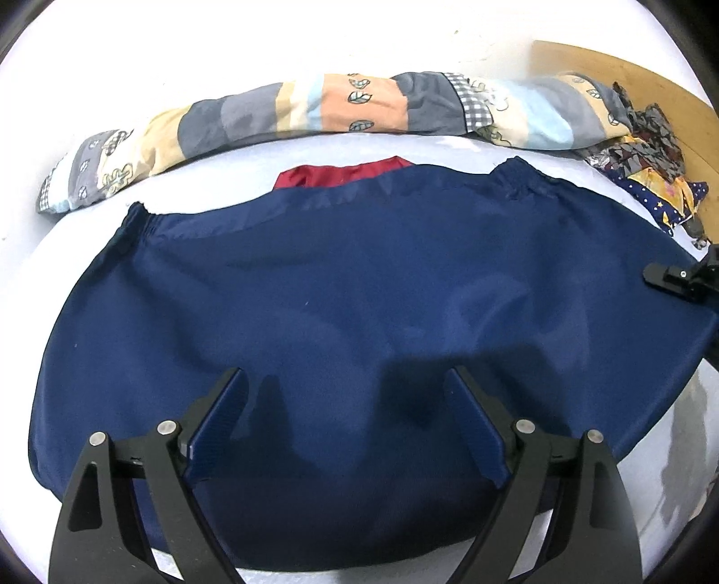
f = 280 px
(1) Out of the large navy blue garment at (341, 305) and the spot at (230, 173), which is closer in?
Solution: The large navy blue garment at (341, 305).
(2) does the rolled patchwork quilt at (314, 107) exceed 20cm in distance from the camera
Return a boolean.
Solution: True
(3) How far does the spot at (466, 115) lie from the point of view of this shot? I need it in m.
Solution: 0.425m.
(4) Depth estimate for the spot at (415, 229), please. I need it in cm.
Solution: 20.6cm.
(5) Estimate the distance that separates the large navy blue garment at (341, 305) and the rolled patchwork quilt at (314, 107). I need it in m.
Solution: 0.456m.
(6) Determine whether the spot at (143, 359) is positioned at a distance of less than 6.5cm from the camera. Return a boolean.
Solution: False
